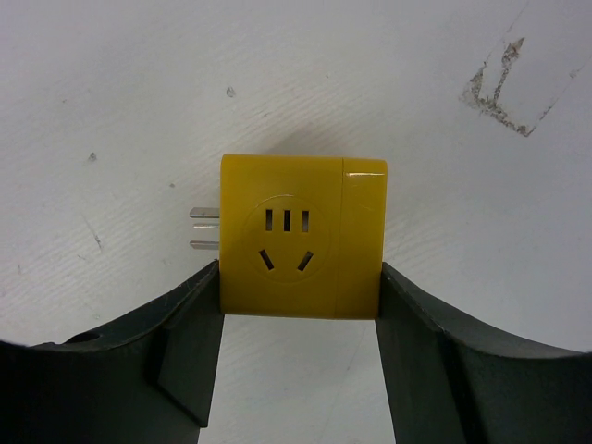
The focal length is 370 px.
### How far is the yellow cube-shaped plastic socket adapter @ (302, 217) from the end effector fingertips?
Approx. 0.035 m

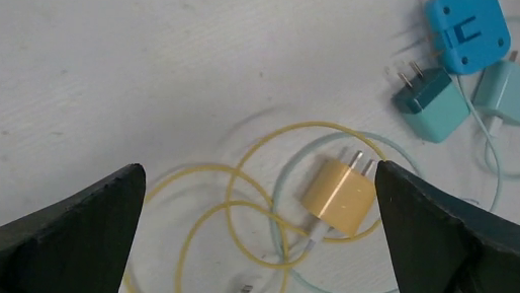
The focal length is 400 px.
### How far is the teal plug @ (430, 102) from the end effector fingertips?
Approx. 0.186 m

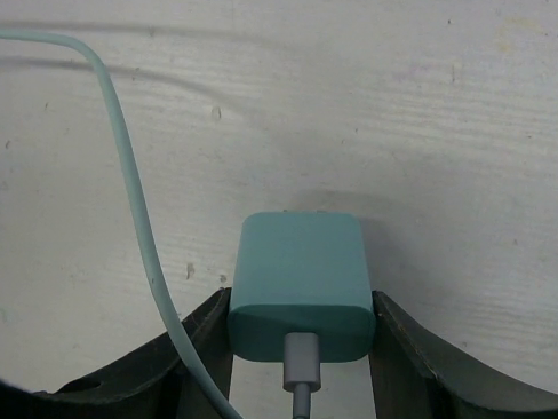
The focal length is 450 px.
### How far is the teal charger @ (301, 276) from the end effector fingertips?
Approx. 0.020 m

